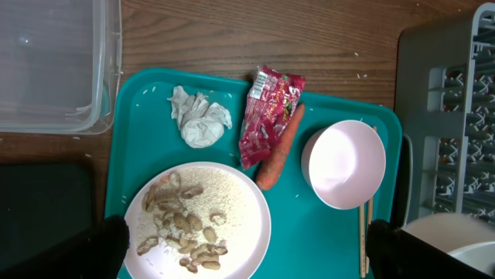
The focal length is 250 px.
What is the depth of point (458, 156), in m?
0.32
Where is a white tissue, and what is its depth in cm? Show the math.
Location: (202, 118)
Endpoints: (172, 104), (221, 136)
Size in pixels = sqrt((221 - 172)^2 + (136 - 104)^2) = 59 px
True size ≈ 7.1 cm
Depth = focal length * true size / size in pixels = 250 * 7.1 / 59 = 30.1 cm
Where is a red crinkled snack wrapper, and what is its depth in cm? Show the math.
Location: (275, 91)
Endpoints: (243, 168), (283, 73)
Size in pixels = sqrt((283 - 243)^2 + (168 - 73)^2) = 103 px
True size ≈ 12.7 cm
Depth = focal length * true size / size in pixels = 250 * 12.7 / 103 = 30.8 cm
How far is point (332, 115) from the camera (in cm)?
37.7
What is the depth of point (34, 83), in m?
0.28
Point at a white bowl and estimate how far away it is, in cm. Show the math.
Location: (343, 160)
Endpoints: (327, 128), (364, 202)
Size in pixels = sqrt((364 - 327)^2 + (202 - 128)^2) = 83 px
True size ≈ 11.6 cm
Depth = focal length * true size / size in pixels = 250 * 11.6 / 83 = 34.9 cm
